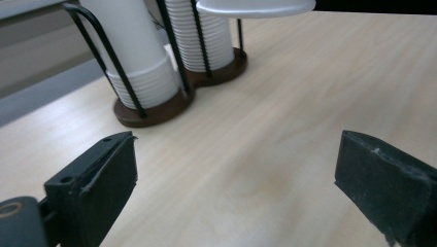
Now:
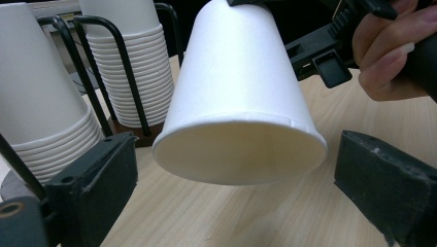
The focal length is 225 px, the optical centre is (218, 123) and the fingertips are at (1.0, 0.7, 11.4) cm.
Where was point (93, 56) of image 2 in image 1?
[167, 11]
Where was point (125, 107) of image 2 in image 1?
[192, 54]
